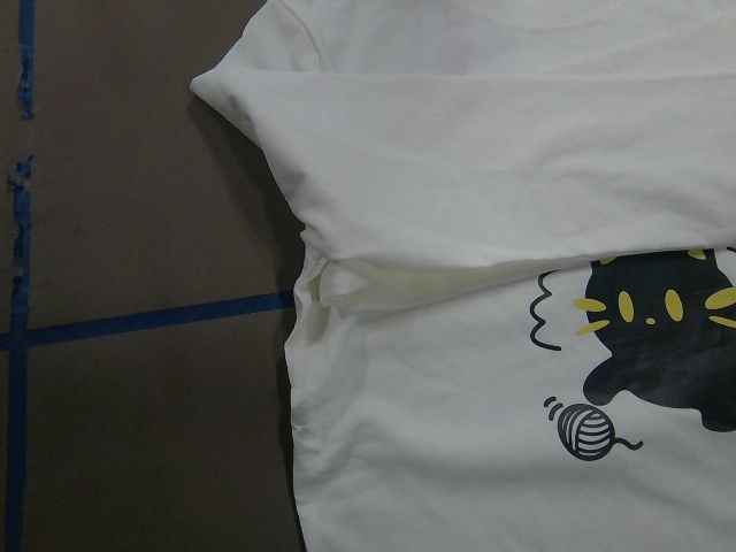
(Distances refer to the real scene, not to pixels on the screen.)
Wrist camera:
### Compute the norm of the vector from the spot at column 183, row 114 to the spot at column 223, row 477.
That's roughly 22.4 centimetres.

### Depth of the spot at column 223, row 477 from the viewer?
Close to 27.8 centimetres.

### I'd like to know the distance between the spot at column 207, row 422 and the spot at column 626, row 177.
I'd say 29.9 centimetres.

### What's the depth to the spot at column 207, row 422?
The depth is 28.7 centimetres.

